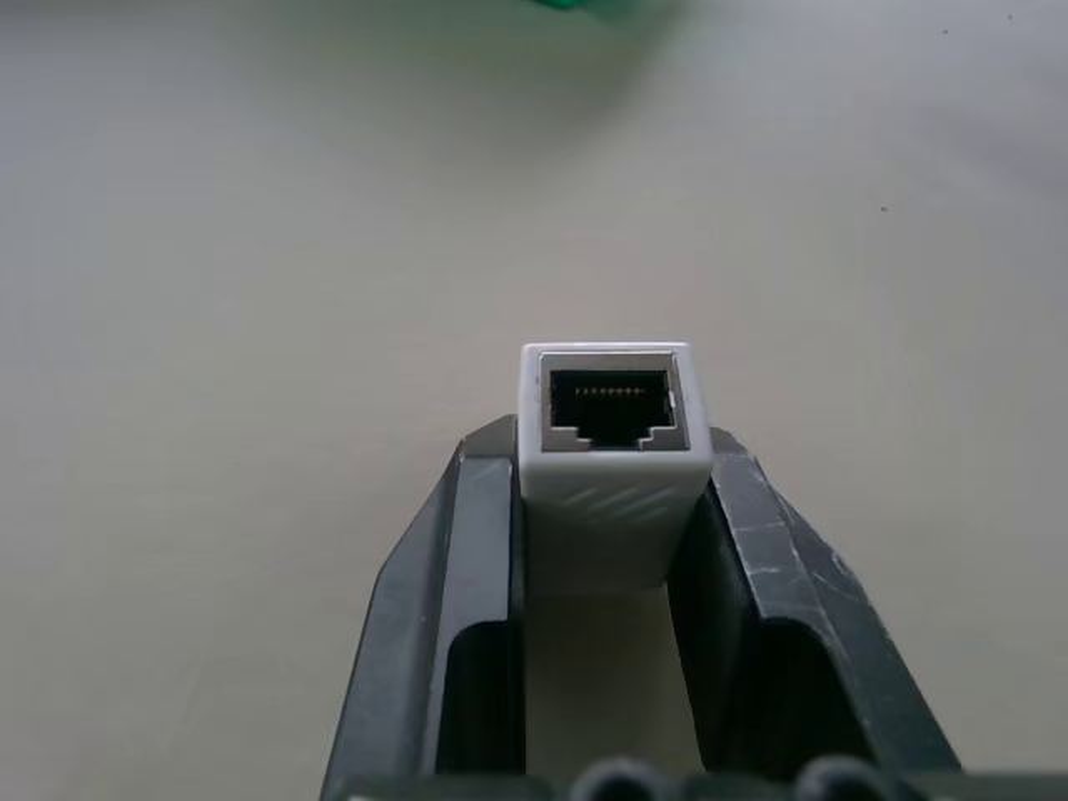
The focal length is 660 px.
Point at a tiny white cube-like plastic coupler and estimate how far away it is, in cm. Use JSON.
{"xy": [613, 424], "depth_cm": 8.1}
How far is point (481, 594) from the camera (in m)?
0.061
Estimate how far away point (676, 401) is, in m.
0.075
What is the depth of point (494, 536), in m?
0.066
